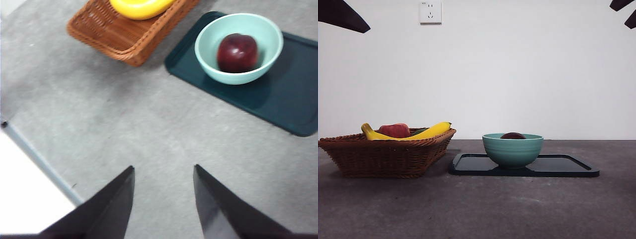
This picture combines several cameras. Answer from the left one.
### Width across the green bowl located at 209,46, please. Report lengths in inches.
4.8 in

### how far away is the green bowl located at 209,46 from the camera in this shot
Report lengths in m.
0.370 m

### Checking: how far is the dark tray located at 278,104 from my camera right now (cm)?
33.0 cm

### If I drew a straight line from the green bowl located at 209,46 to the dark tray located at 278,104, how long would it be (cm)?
14.1 cm

